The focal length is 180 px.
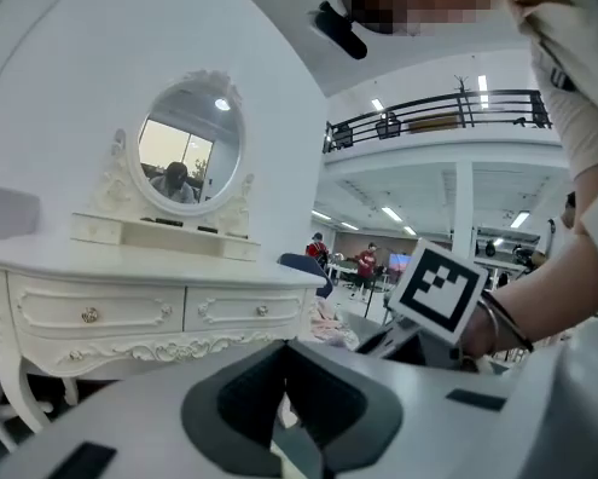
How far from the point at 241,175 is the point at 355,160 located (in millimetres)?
2802

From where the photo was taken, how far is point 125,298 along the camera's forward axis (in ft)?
0.814

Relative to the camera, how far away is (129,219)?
0.434 metres

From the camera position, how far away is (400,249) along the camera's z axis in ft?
18.264

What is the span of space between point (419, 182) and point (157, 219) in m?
3.695

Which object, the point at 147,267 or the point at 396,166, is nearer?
the point at 147,267

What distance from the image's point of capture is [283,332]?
0.525 m

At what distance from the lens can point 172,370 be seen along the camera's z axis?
6.1cm

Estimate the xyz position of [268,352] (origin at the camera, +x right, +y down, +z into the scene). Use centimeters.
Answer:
(-1.5, 6.2, 8.8)

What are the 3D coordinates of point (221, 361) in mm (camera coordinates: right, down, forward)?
(-37, 60, 74)

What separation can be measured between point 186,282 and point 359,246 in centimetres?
564.5

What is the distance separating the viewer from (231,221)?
78.6 cm

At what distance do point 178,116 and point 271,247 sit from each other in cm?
76.5

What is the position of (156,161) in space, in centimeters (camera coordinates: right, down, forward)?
(-55.0, -31.7, 56.5)

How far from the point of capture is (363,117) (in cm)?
318.9

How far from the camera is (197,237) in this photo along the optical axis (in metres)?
0.613

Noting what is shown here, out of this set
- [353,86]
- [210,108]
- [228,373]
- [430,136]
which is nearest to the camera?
[228,373]

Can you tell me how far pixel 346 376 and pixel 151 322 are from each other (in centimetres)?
41.4

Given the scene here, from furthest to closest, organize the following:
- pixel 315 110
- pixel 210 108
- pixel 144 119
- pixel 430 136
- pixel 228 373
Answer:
pixel 430 136
pixel 315 110
pixel 210 108
pixel 144 119
pixel 228 373

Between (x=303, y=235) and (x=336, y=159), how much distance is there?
106.78 inches

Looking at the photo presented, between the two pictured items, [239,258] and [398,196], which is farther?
[398,196]

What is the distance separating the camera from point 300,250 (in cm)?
113.8
